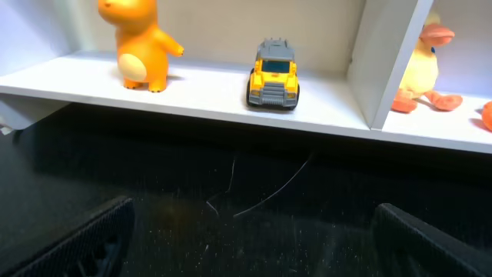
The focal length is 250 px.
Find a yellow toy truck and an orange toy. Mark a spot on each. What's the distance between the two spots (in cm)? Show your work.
Yellow toy truck: at (274, 88), depth ≈ 28.4 cm
Orange toy: at (146, 45), depth ≈ 31.0 cm
Offset across the image ≈ 16.7 cm
Depth offset = 31.0 - 28.4 = 2.6 cm
Distance = √(offset across the image² + depth offset²) = √(16.7² + 2.6²) = 16.9 cm
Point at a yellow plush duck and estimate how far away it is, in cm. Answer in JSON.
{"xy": [420, 74], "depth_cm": 31.6}
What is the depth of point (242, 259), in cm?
24.2
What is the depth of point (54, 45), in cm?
45.7
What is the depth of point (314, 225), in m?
0.28
